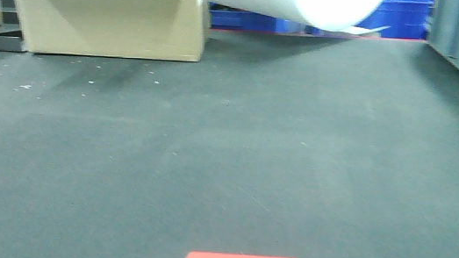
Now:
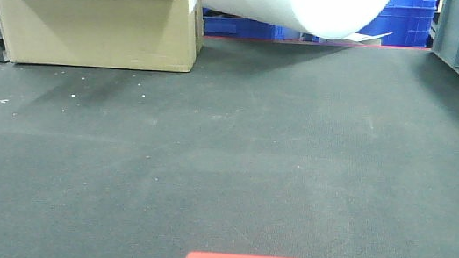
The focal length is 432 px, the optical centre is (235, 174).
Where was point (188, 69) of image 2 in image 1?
[196, 59]
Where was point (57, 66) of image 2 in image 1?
[73, 56]
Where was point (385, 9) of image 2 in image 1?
[383, 3]
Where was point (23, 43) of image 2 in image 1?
[41, 34]
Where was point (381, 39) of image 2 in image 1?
[380, 32]
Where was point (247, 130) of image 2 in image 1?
[255, 112]
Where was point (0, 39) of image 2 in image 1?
[18, 30]
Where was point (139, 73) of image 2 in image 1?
[151, 62]
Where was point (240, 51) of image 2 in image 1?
[245, 42]
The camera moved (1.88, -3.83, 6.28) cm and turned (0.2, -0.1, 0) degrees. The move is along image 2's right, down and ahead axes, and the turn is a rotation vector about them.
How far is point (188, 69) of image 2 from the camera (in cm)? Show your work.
Match in image 1: (196, 59)
Lens distortion: small
Without the rotation = (196, 59) rotated by (-0.2, 0.1, 0) degrees = (197, 61)
Disparity in x = 197 − 188 = 9 px, too small to triangulate
Estimated depth ≈ 106.4 cm
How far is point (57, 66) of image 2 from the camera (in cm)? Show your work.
Match in image 1: (73, 56)
Lens distortion: small
Without the rotation = (73, 56) rotated by (-0.2, 0.1, 0) degrees = (74, 58)
Disparity in x = 74 − 57 = 17 px
Pixels from centre = 74 − 235 = -161 px
Depth = (focal length × move right − pixels from centre × move ahead) / disparity = (432 × 1.88 − (-161) × 6.28) / 17 = (812.16 − (-1011.08)) / 17 = 1823.24 / 17 = 107.2 cm
